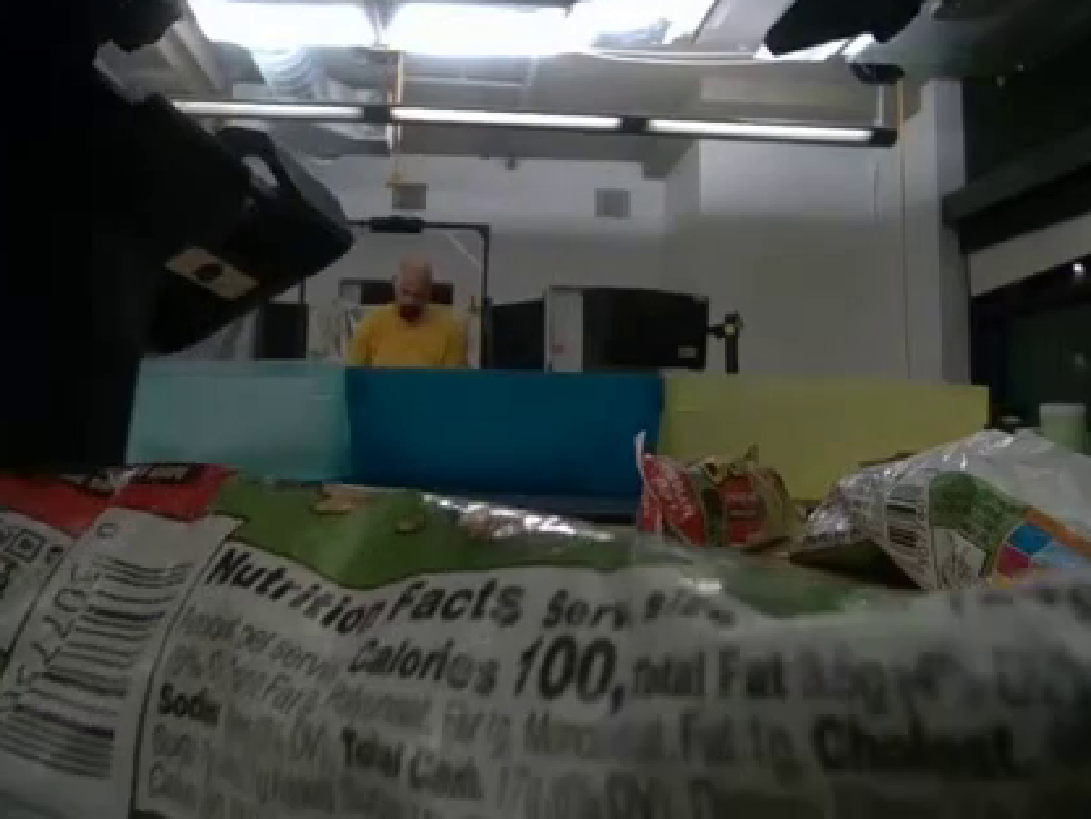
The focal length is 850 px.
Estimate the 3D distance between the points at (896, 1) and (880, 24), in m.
0.035
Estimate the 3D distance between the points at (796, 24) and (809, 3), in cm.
1.1
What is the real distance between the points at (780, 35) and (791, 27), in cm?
0.6
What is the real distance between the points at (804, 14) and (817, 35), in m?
0.012
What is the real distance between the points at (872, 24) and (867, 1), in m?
0.029
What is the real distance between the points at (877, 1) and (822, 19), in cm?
2.5
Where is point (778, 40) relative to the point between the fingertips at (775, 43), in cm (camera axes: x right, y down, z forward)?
-0.1, 0.1, -0.7
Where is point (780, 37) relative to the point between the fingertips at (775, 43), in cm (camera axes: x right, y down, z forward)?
0.0, 0.0, -0.8
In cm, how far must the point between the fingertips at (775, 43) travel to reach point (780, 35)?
0.8
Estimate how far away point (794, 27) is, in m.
0.424
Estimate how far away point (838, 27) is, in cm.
41.9
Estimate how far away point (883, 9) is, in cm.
40.7
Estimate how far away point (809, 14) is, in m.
0.420
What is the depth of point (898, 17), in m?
0.434
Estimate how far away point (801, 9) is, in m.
0.421
